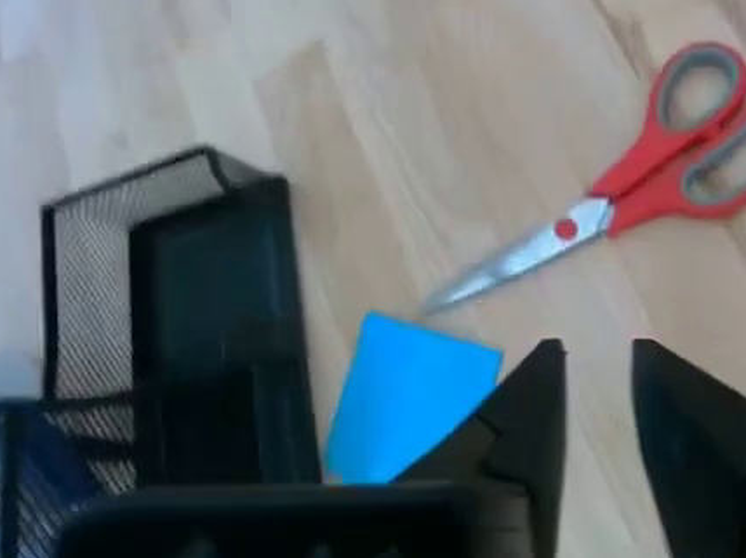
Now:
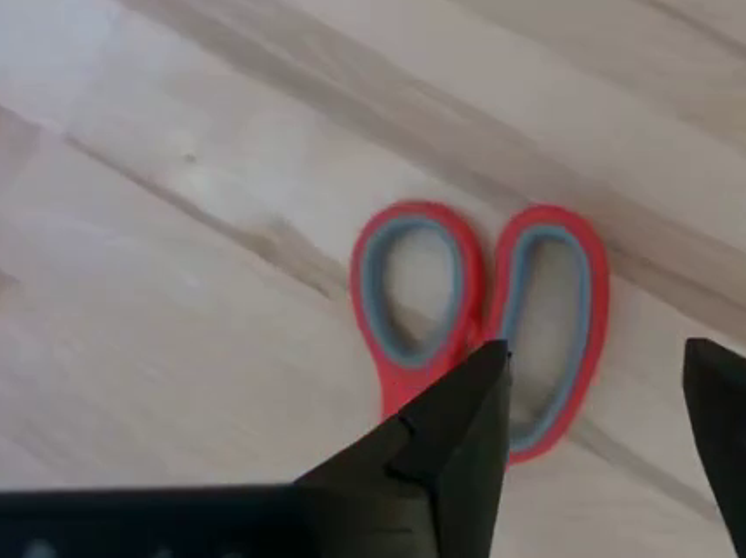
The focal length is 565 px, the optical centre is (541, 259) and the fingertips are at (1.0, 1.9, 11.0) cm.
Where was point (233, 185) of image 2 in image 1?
out of view
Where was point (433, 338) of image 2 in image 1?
[684, 127]
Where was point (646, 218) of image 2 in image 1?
out of view
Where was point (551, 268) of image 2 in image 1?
out of view
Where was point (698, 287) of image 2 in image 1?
out of view
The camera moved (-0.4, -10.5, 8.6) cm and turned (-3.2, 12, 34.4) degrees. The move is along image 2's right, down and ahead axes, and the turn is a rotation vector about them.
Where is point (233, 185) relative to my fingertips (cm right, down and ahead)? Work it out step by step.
Same point in image 1: out of view, so can't triangulate
Estimated depth ≈ 17.2 cm
Right of the camera = (x − centre x) × depth / focal length = (233 − 541) × 17.2 / 565 = -9.4 cm
Down from the camera = (y − centre y) × depth / focal length = (185 − 259) × 17.2 / 565 = -2.3 cm
Offset = (right, down, depth) − fingertips = (-9.4, -2.3, 17.2) − (1.0, 1.9, 11.0) = (-10.4, -4.2, 6.2) cm
Between the fingers? no
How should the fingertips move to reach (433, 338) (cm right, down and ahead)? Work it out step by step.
Same point in image 1: (684, 127)
Lens distortion: small
With the camera's turn undone = (684, 127) rotated by (3.2, -12, -34.4) degrees = (463, 73)
Disparity in y = 73 − 338 = -265 px
Pixels from centre = 73 − 259 = -186 px
Depth = (focal length × move down − pixels from centre × move ahead) / disparity = (565 × (-10.5) − (-186) × 8.6) / (-265) = (-5932.5 − (-1599.6)) / (-265) = -4332.9 / (-265) = 16.4 cm
Right of the camera = (x − centre x) × depth / focal length = (433 − 541) × 16.4 / 565 = -3.1 cm
Down from the camera = (y − centre y) × depth / focal length = (338 − 259) × 16.4 / 565 = 2.3 cm
Offset = (right, down, depth) − fingertips = (-3.1, 2.3, 16.4) − (1.0, 1.9, 11.0) = (-4.1, 0.4, 5.4) cm
Between the fingers? no
